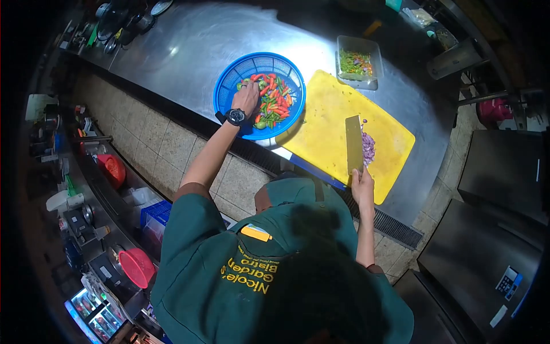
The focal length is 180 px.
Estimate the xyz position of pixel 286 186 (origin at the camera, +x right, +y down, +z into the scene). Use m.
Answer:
(0.004, 0.043, 0.512)

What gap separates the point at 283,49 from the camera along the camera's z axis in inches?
20.44

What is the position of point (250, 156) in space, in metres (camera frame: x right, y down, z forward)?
(-0.268, -0.124, 1.365)

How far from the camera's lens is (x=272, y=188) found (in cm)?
52.5

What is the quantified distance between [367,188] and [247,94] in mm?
434

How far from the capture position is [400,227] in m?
1.381

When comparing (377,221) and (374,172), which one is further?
(377,221)

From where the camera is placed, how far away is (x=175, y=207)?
24.7 cm

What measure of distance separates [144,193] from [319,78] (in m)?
1.721

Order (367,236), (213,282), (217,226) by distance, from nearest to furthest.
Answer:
(213,282), (217,226), (367,236)

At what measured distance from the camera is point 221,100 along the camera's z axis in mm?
520

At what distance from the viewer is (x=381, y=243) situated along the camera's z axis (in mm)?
1423

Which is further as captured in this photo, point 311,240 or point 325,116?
point 325,116

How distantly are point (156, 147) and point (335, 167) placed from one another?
5.726 ft

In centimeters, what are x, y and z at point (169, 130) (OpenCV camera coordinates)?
(-114.7, -40.9, 143.1)

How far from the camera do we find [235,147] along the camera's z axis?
1381 mm

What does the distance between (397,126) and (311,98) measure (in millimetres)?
326

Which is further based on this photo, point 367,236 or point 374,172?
point 374,172

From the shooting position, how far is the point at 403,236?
1.401 meters

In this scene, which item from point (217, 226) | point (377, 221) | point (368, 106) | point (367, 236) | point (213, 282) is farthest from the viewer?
point (377, 221)

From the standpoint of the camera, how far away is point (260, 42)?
0.521 meters

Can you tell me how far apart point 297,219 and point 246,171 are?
1.142 metres

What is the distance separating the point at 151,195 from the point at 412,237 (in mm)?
2689
